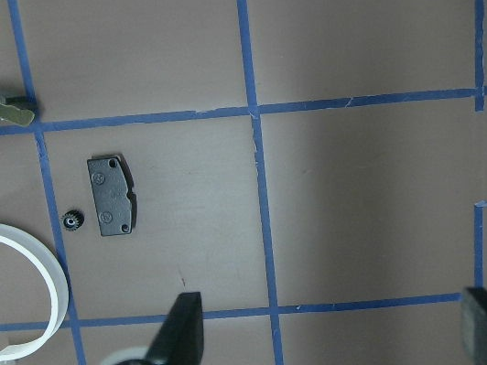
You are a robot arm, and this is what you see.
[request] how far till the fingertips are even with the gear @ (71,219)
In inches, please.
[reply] 12.2 inches
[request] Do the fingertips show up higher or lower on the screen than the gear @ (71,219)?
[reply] lower
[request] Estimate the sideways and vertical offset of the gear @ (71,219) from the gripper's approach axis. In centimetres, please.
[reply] left 26.6 centimetres, then down 5.9 centimetres
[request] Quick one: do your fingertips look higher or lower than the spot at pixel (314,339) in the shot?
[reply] higher
